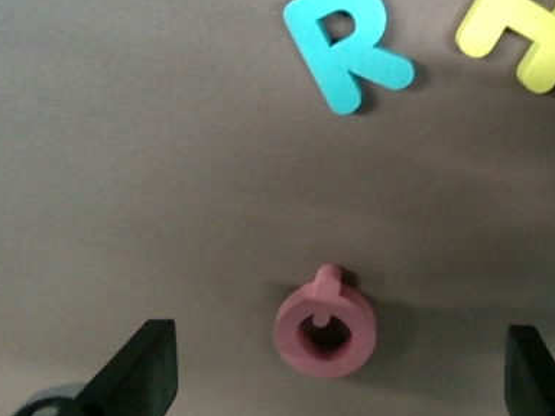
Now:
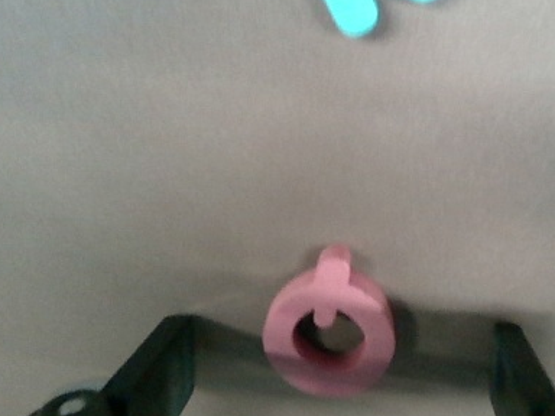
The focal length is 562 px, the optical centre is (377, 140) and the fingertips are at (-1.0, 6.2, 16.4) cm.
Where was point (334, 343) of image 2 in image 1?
[329, 337]
